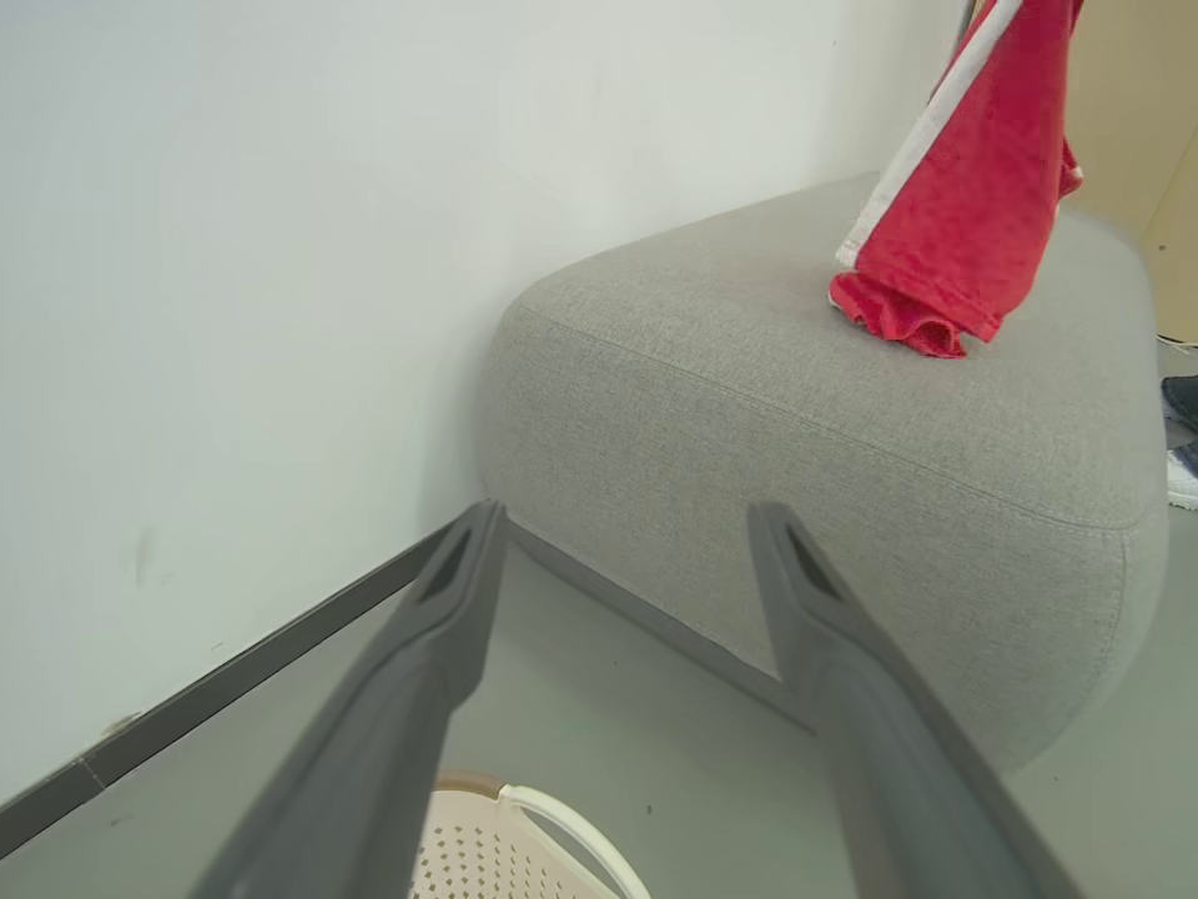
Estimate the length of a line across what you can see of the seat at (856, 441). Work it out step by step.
Real span ~ 51.9 cm
Edges: (492, 339), (1167, 528)
Span in pixels = sqrt((1167 - 492)**2 + (528 - 339)**2) = 701 px
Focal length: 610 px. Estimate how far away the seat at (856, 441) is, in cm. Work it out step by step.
Depth = focal length * real span / span in pixels = 610 * 51.9 / 701 = 45.2 cm
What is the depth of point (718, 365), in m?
0.455
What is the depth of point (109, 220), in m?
0.335
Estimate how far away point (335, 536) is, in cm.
57.3
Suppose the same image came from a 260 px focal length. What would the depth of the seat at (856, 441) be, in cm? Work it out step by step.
Depth = focal length * real span / span in pixels = 260 * 51.9 / 701 = 19.2 cm
